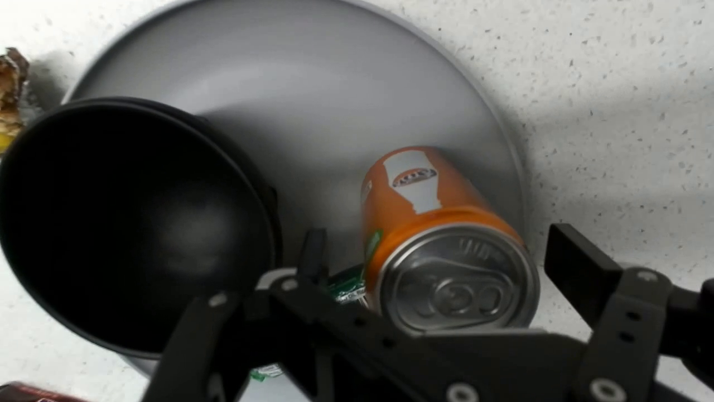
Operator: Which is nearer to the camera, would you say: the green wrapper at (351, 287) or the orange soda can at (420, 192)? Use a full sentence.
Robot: Between the green wrapper at (351, 287) and the orange soda can at (420, 192), the one that comes first in depth is the orange soda can.
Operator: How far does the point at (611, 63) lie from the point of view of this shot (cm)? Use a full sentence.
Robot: The point at (611, 63) lies at roughly 20.6 centimeters from the camera.
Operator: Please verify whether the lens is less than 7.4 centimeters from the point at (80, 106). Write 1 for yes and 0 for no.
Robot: 0
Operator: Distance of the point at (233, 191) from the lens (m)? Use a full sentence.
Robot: Measured from the camera, the point at (233, 191) is 0.229 meters away.
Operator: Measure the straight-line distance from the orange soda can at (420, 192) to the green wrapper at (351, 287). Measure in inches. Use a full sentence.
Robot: Taking depth into account, the orange soda can at (420, 192) and the green wrapper at (351, 287) are 3.6 inches apart.
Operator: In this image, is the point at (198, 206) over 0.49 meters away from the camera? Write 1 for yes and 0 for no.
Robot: 0
